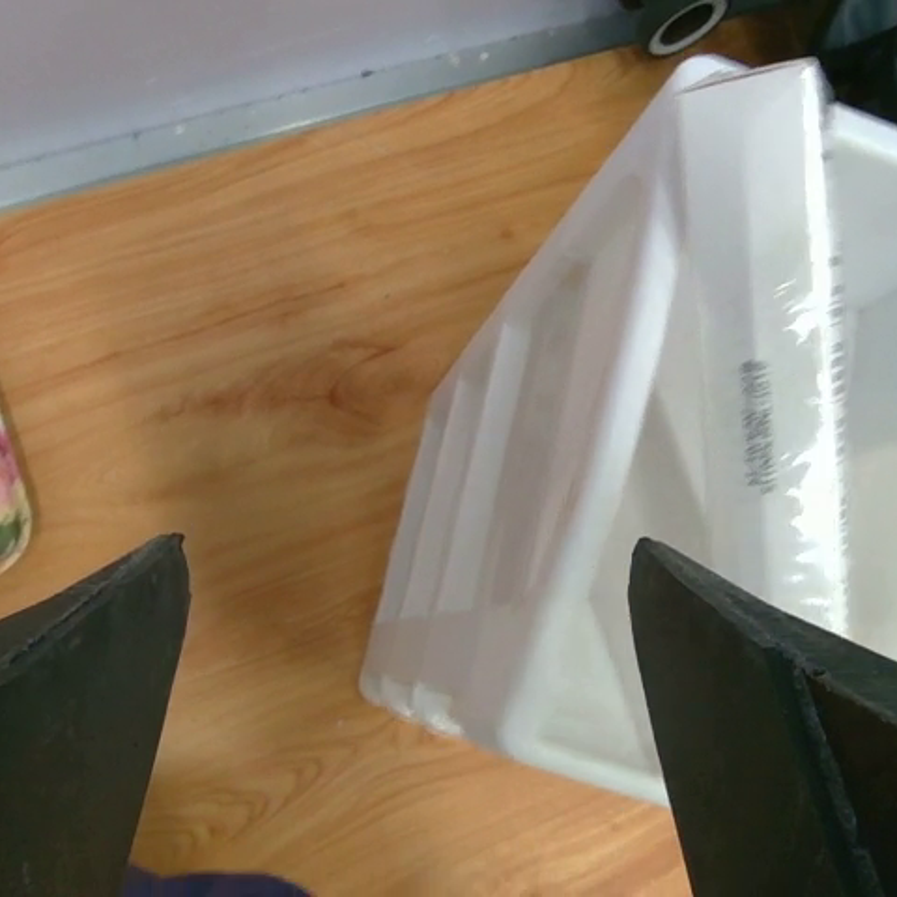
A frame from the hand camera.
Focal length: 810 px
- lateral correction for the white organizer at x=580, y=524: right
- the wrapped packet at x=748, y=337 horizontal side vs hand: right
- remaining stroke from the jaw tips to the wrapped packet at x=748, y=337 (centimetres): 5
